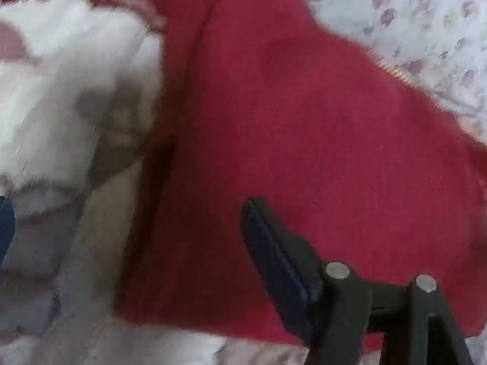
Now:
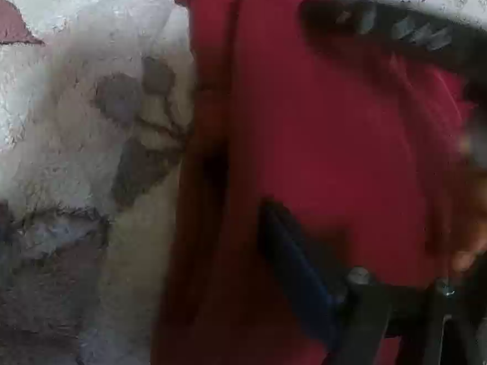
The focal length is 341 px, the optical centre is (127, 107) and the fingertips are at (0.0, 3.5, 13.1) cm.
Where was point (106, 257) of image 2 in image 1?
[80, 223]
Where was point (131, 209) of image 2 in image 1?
[102, 188]
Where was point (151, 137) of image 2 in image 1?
[119, 137]
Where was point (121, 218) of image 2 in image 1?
[94, 193]
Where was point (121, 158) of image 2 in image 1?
[96, 149]
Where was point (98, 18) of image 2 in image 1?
[85, 43]
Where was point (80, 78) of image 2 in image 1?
[67, 90]
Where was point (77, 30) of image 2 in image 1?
[67, 52]
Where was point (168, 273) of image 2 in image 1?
[128, 239]
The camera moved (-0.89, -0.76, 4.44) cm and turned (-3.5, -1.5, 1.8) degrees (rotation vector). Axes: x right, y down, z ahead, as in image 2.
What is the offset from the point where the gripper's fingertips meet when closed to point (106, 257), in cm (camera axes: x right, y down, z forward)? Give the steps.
Same point in image 1: (80, 223)
Lens distortion: noticeable, but triangulation still works here
Without the rotation = (80, 223) rotated by (3.5, 1.5, -1.8) degrees = (93, 201)
Shift in y = 201 − 257 = -56 px
Pixels from centre = 201 − 107 = 94 px
Depth = (focal length × move down − pixels from centre × move ahead) / shift = (341 × (-0.76) − 94 × 4.44) / (-56) = (-259.16 − 417.36) / (-56) = -676.52 / (-56) = 12.1 cm
Right of the camera ≈ -0.8 cm
Down from the camera ≈ 5.7 cm
Offset = (right, down, depth) − fingertips = (-0.8, 5.7, 12.1) − (0.0, 3.5, 13.1) = (-0.8, 2.2, -1.0) cm
Is that point where the fingertips would close? no
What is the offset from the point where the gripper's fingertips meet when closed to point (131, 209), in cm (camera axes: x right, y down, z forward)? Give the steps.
Same point in image 1: (102, 188)
Lens distortion: small
Without the rotation = (102, 188) rotated by (3.5, 1.5, -1.8) degrees = (113, 167)
Shift in y = 167 − 209 = -42 px
Pixels from centre = 167 − 107 = 60 px
Depth = (focal length × move down − pixels from centre × move ahead) / shift = (341 × (-0.76) − 60 × 4.44) / (-42) = (-259.16 − 266.4) / (-42) = -525.56 / (-42) = 12.5 cm
Right of the camera ≈ 0.1 cm
Down from the camera ≈ 3.9 cm
Offset = (right, down, depth) − fingertips = (0.1, 3.9, 12.5) − (0.0, 3.5, 13.1) = (0.1, 0.4, -0.6) cm
Is that point where the fingertips would close? yes
